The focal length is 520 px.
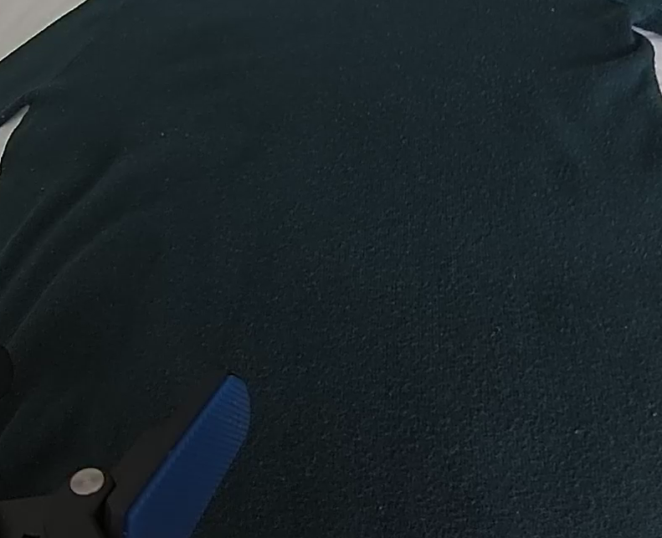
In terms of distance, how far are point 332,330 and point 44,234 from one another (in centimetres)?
22.5

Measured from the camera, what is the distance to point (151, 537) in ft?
0.25

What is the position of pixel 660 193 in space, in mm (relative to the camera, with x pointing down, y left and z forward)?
(-37, -165, 218)

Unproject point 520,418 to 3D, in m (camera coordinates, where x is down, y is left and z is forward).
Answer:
(0.061, -0.073, 0.189)

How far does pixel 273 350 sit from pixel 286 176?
0.10 meters

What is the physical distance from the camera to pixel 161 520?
79mm

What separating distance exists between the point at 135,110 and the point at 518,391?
1.032 feet

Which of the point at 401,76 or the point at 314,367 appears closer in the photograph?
the point at 314,367

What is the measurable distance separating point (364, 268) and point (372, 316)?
0.083 ft

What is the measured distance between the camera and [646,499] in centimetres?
15.9

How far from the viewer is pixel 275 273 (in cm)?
25.0

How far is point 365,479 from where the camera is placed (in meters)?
0.19

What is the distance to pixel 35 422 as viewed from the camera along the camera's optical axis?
24.2cm

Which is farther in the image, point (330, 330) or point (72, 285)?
point (72, 285)

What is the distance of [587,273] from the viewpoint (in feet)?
0.70

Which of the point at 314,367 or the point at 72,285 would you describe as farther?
the point at 72,285

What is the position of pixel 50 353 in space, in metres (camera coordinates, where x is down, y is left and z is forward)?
(0.051, 0.165, 0.263)

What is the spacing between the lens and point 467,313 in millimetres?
217

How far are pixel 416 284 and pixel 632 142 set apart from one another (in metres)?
0.14

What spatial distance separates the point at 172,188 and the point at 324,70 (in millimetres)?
121

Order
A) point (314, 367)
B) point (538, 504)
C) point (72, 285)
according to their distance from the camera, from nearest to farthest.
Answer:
point (538, 504) → point (314, 367) → point (72, 285)

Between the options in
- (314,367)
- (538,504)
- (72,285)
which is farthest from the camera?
(72,285)

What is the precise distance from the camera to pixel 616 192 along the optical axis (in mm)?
226
